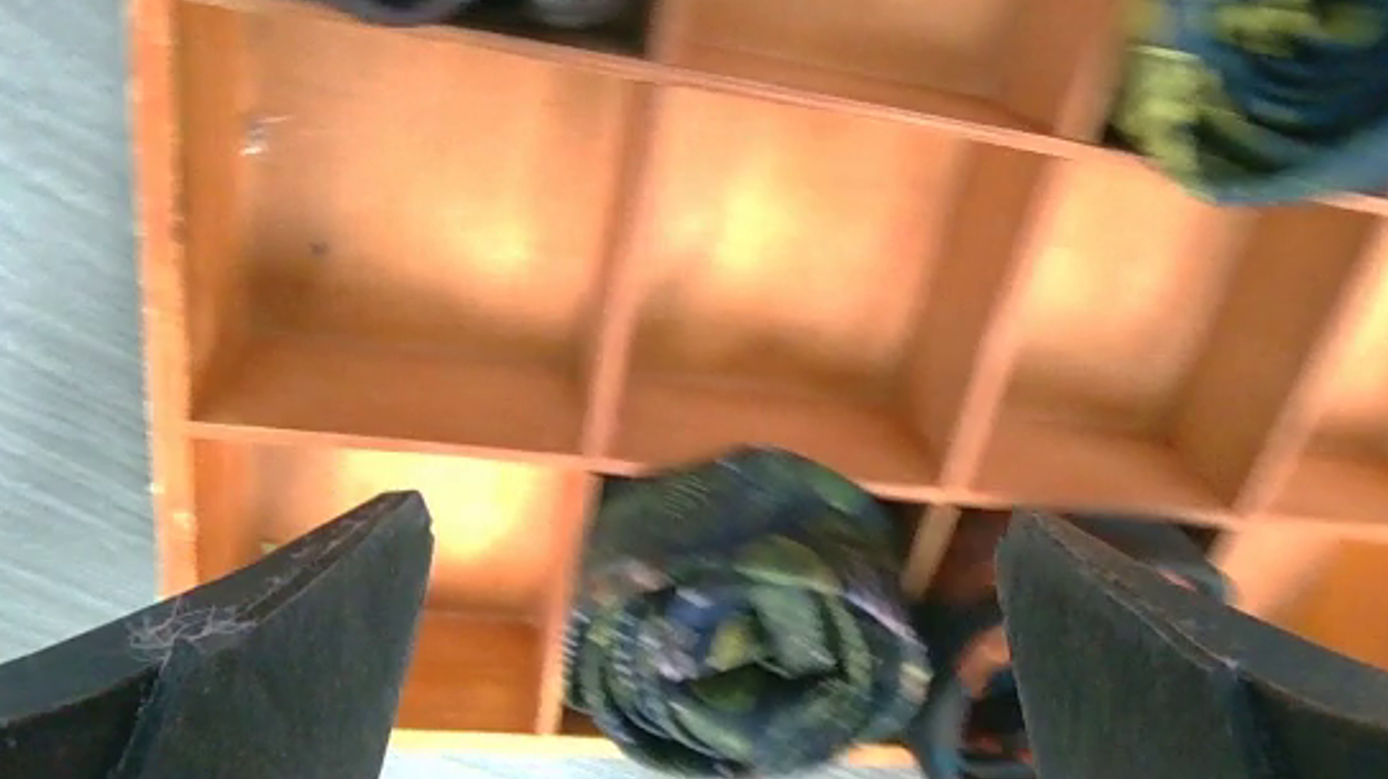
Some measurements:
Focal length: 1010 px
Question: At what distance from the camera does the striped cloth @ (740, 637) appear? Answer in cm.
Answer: 22.6

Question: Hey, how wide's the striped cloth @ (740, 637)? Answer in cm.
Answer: 7.7

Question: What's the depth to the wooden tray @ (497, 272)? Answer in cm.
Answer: 24.4

